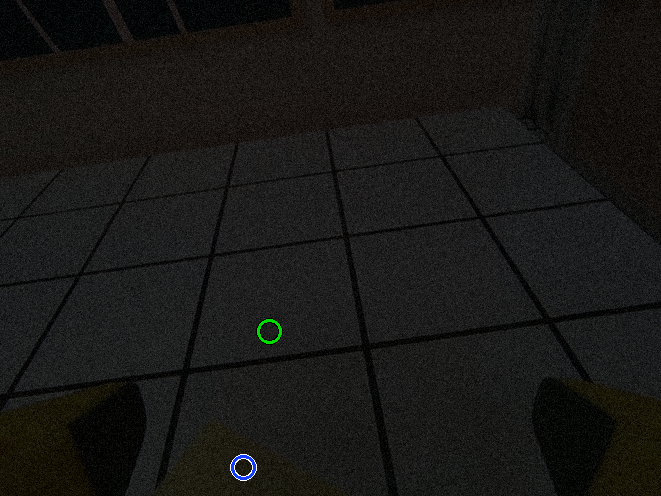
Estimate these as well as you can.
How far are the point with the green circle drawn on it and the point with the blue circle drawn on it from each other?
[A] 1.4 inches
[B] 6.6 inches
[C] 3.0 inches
C
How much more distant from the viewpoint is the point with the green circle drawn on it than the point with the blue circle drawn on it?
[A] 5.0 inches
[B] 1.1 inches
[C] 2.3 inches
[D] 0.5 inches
C
